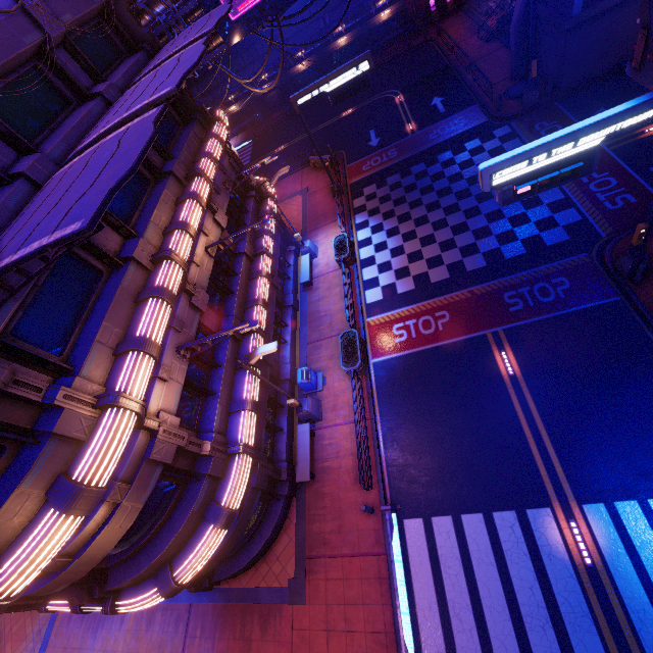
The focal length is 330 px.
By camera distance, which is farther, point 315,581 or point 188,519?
point 315,581

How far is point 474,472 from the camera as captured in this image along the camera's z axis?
12.0 metres

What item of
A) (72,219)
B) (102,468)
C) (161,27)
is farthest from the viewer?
(161,27)

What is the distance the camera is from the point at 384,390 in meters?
15.3

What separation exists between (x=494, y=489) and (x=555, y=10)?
25360 mm

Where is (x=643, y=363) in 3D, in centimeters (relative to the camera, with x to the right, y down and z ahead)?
(1120, 132, 1154)

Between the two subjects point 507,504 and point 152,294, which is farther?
point 507,504

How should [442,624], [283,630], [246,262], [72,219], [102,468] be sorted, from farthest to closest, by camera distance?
[246,262] → [283,630] → [442,624] → [102,468] → [72,219]

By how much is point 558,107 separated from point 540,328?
1591cm

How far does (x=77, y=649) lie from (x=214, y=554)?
10925 mm

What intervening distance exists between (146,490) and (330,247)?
1763cm

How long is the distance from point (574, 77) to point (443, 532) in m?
26.2

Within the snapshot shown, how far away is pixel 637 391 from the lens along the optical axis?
11.2 m

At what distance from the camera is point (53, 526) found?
657cm

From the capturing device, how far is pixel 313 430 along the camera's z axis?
15.6 m

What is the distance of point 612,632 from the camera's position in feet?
28.8

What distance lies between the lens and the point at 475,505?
453 inches

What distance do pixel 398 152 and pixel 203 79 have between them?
2920 cm

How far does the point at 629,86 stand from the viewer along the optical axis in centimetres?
1855

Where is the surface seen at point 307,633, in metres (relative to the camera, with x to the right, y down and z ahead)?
(-0.67, 10.84, 11.54)

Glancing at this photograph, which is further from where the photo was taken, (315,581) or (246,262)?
(246,262)

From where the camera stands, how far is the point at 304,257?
21.9m

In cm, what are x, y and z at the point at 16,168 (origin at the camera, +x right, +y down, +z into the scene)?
(-757, -385, 798)
